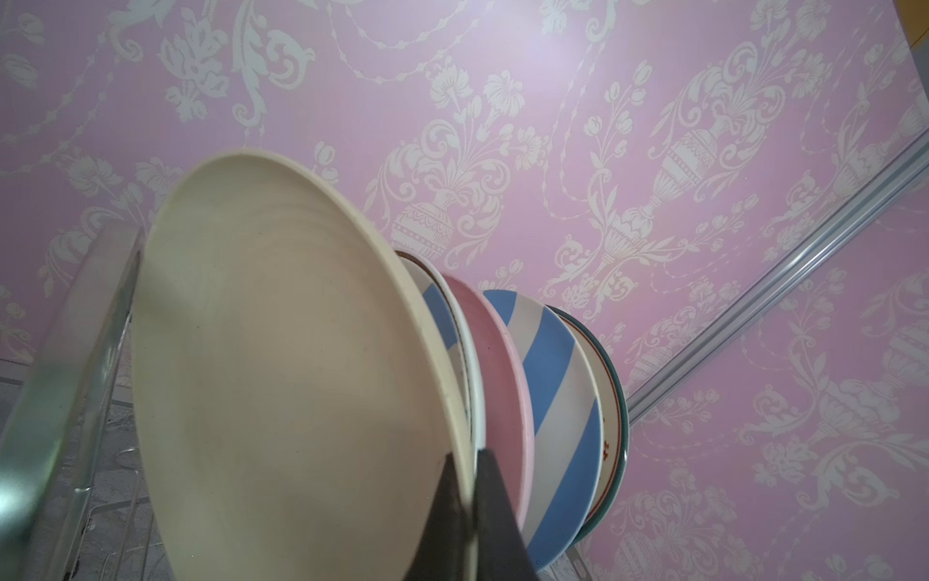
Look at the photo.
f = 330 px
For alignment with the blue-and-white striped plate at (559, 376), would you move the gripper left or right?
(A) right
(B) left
(A)
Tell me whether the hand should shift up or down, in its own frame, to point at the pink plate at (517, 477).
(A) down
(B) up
(A)
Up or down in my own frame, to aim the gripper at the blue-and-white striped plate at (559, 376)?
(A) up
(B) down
(B)
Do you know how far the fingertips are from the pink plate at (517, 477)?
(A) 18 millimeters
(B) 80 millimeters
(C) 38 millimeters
(B)
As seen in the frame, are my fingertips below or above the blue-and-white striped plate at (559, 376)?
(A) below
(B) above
(A)
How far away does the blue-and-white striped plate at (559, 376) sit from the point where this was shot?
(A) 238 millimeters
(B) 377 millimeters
(A)
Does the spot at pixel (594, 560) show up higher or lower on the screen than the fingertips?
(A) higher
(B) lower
(B)
